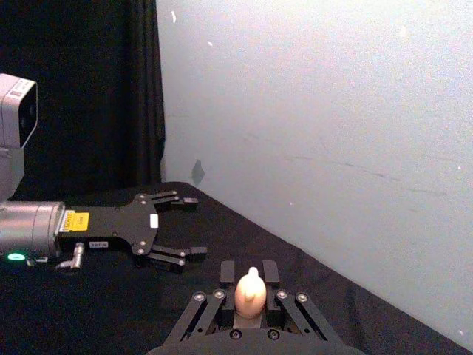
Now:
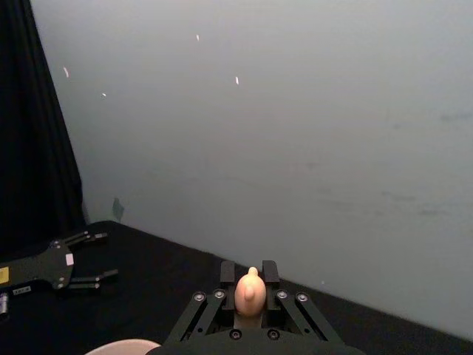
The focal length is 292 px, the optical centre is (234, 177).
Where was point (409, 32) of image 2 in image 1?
out of view
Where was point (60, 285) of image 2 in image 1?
[140, 251]
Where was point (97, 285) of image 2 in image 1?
[181, 262]
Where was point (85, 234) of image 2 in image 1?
[173, 195]
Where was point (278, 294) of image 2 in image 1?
on the gripper
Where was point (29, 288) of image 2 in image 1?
[106, 243]
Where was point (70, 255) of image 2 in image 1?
[155, 216]
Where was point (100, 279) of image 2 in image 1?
[186, 255]
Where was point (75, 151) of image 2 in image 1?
[165, 103]
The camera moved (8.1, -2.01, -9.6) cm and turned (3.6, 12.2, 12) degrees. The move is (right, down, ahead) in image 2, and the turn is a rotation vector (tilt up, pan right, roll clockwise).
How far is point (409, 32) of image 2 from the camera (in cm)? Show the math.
In image 1: out of view, so can't triangulate
Depth by eye ≈ 33.7 cm
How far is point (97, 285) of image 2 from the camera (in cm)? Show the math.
In image 1: (181, 262)
Lens distortion: small
With the camera's turn undone = (181, 262) rotated by (-3.6, -12.2, -12) degrees = (135, 305)
Disparity in x = 135 - 97 = 38 px
Pixels from centre = 135 - 234 = -99 px
Depth = (focal length × move right - pixels from centre × move ahead) / disparity = (292 × 8.1 - (-99) × (-9.6)) / 38 = (2365.2 - 950.4) / 38 = 1414.8 / 38 = 37.2 cm
